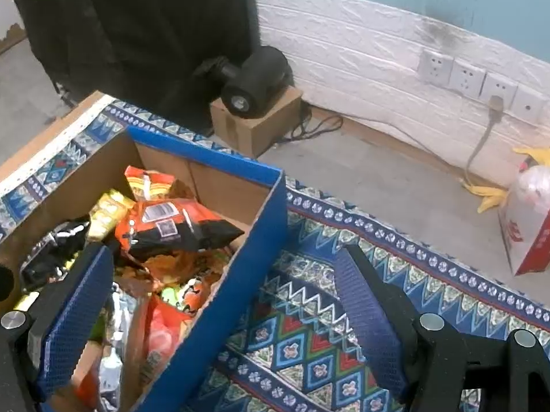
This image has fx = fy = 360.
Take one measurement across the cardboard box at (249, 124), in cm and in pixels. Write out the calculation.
Actual size ~ 26.6 cm
Endpoints: (215, 131), (301, 116)
Apparent size = sqrt((301 - 215)**2 + (131 - 116)**2) = 87 px
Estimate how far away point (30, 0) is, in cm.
69.8
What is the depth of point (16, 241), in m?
0.331
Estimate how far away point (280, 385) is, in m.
0.279
